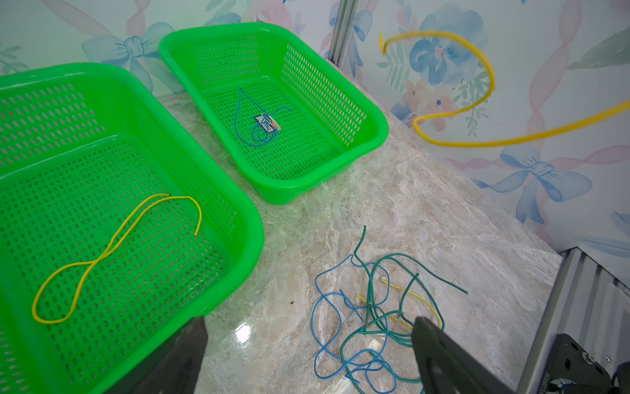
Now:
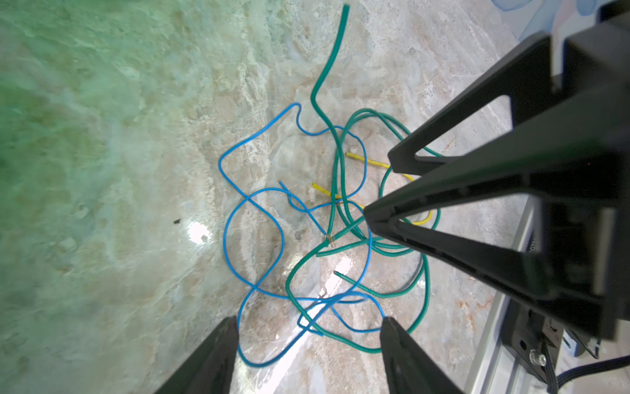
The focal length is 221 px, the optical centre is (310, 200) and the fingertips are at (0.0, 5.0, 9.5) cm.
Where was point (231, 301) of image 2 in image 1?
[311, 352]
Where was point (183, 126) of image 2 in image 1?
[299, 257]
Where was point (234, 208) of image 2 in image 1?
[317, 301]
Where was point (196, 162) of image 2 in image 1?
[303, 275]
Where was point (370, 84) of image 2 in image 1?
[394, 241]
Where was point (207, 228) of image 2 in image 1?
[304, 309]
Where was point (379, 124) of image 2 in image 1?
[400, 264]
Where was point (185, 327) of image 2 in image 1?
[288, 360]
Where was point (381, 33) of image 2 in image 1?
[401, 213]
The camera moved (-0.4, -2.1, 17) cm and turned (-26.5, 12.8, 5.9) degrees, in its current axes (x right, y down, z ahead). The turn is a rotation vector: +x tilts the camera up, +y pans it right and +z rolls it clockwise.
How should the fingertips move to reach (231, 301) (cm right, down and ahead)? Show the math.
Same point in image 1: (311, 352)
Lens distortion: small, but non-square pixels can throw off triangulation
Depth by eye: about 14.0 cm
Right of the camera: about -5.0 cm
Down from the camera: about 6.0 cm
Offset = (right, down, depth) - fingertips = (-5.0, 6.0, 14.0) - (0.0, 5.0, 9.5) = (-5.0, 1.0, 4.5) cm
Is that point where the fingertips would close? no
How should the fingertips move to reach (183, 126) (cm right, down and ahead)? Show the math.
Same point in image 1: (299, 257)
Lens distortion: small
Without the rotation = (299, 257) rotated by (26.5, -12.8, -5.9) degrees = (248, 156)
Shift in x = 248 - 183 = 65 px
Pixels from centre = 248 - 310 = -62 px
Depth = (focal length * move right - pixels from centre * move ahead) / shift = (221 * (-0.4) - (-62) * 17) / 65 = (-88.4 - (-1054)) / 65 = 965.6 / 65 = 14.9 cm
Right of the camera: about -8.6 cm
Down from the camera: about -4.6 cm
Offset = (right, down, depth) - fingertips = (-8.6, -4.6, 14.9) - (0.0, 5.0, 9.5) = (-8.6, -9.6, 5.4) cm
Is that point where the fingertips would close? no
